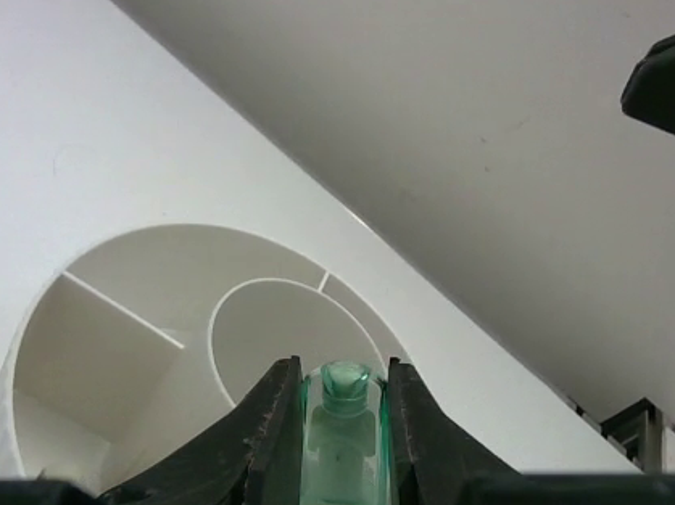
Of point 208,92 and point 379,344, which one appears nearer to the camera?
point 379,344

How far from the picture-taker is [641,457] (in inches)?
19.67

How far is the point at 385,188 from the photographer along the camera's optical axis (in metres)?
0.534

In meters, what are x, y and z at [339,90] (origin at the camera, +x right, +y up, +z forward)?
(0.002, 0.128, 0.515)

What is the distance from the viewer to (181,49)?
548mm

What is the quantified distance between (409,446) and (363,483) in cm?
5.7

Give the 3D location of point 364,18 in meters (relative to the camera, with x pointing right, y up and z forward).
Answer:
(0.021, 0.174, 0.484)

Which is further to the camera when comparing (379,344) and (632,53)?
(632,53)

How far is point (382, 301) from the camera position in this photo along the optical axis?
1.389ft

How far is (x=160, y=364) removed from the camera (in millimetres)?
195

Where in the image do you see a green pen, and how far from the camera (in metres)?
[340,502], 0.145 metres

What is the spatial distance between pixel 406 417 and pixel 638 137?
1.345ft

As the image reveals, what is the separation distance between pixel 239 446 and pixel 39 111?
1.068 ft

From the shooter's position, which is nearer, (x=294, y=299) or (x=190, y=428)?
(x=190, y=428)

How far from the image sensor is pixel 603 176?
46.5 centimetres

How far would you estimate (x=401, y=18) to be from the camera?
1.552ft

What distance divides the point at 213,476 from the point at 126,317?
0.383 ft

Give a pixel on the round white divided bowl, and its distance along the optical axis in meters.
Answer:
(97, 336), 0.194 meters

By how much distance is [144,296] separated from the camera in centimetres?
21.8
